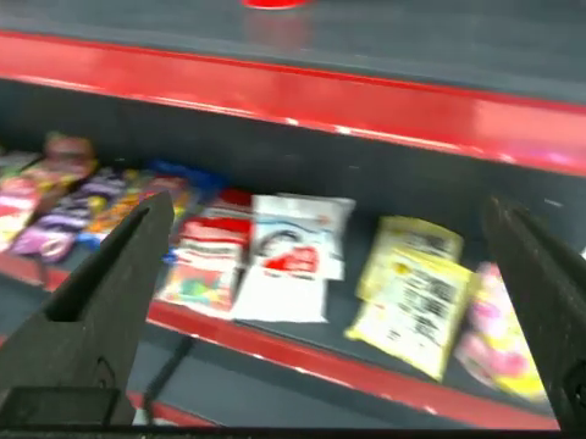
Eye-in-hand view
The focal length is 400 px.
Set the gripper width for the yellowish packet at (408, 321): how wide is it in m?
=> 0.120
